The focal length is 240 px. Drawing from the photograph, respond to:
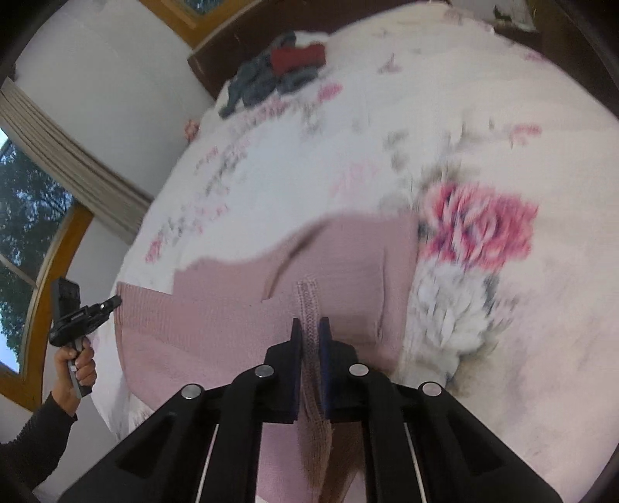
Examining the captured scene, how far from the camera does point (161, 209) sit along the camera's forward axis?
829 millimetres

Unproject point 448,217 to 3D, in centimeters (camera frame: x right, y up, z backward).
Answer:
(13.3, 4.3, -19.6)

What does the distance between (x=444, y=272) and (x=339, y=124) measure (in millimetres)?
370

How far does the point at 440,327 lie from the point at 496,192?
145 millimetres

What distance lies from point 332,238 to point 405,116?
24.3 cm

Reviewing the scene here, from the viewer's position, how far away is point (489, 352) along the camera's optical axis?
12.7cm

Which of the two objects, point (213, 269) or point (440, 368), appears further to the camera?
point (213, 269)

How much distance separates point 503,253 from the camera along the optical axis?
0.149 m

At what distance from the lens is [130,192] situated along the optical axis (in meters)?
1.180

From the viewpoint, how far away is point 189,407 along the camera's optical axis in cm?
6.0

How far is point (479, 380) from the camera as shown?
122 millimetres

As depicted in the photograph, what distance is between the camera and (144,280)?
1.929 feet

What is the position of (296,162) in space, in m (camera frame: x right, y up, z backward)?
(-0.026, 0.197, -0.437)

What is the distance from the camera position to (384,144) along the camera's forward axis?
299 millimetres

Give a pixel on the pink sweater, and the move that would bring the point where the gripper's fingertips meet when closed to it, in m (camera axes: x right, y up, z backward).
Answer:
(347,247), offset (0.041, 0.053, -0.125)

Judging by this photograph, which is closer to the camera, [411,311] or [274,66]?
[411,311]

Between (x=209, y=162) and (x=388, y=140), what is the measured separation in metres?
0.700

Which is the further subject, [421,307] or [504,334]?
[421,307]
